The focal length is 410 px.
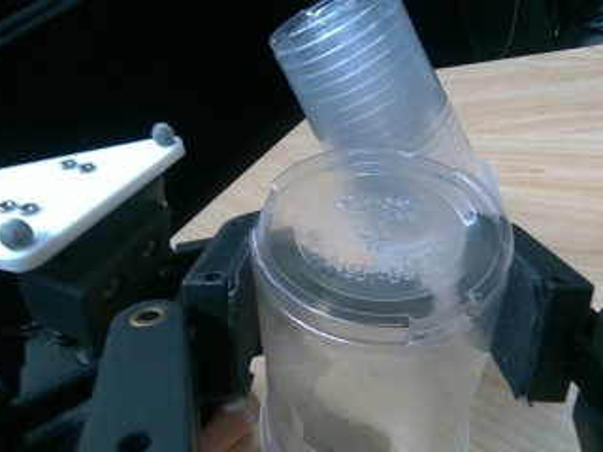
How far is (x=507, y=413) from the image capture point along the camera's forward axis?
0.19m

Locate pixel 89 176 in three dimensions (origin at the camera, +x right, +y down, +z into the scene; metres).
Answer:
(-0.063, -0.015, 0.125)

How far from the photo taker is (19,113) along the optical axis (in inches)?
32.23

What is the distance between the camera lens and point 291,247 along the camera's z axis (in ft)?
0.28

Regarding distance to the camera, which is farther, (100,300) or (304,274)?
(100,300)

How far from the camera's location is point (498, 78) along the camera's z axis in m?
0.43

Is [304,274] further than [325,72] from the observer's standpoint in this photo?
No

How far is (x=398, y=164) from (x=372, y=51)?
0.199ft

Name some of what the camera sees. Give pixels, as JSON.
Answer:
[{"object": "single clear plastic cup", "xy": [379, 255]}]

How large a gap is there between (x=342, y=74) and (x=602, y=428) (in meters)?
0.12

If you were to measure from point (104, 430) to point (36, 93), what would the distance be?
38.06 inches

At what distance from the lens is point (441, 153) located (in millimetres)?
157

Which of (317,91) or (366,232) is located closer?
(366,232)

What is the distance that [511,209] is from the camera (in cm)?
28.1

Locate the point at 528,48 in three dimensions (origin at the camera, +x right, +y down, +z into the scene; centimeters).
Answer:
(80.4, -63.0, 139.5)

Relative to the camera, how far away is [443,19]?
1.45m

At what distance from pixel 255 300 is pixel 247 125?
112.8 cm

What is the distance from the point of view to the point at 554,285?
69mm
